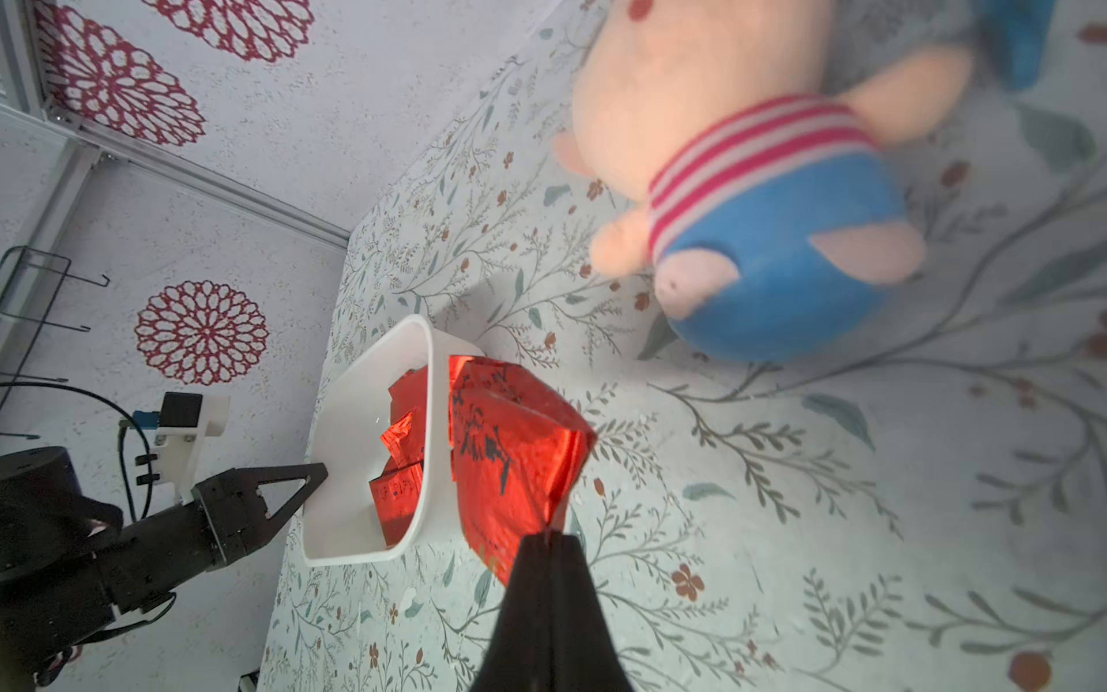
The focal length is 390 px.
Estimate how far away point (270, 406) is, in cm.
70.6
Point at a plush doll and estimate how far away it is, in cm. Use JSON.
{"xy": [774, 234], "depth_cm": 12.3}
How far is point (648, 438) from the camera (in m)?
0.21
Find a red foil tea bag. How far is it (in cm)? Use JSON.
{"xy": [398, 486], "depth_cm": 32.5}
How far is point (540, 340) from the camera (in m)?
0.29
